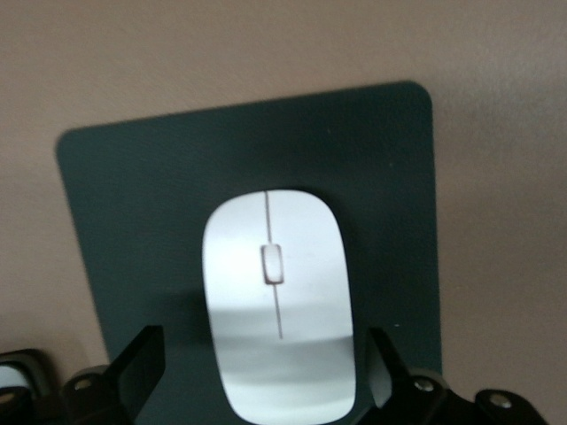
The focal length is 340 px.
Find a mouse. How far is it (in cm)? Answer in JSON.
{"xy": [276, 274], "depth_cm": 13.7}
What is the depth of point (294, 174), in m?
0.149
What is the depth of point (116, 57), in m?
0.143
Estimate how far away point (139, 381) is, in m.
0.127
